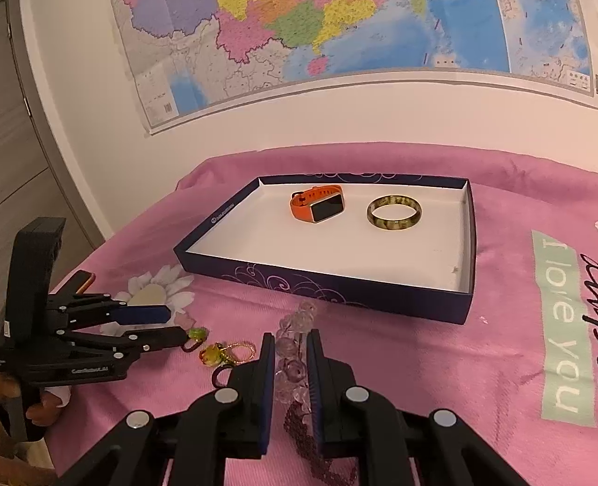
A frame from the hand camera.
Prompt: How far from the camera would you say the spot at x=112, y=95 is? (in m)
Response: 0.641

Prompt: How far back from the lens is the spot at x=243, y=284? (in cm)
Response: 27.6

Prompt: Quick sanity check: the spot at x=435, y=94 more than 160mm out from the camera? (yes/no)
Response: yes

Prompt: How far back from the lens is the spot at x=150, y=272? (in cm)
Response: 33.9

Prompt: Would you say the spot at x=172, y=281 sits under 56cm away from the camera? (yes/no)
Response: yes

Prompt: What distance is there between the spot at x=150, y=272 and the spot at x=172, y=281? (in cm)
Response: 5.6

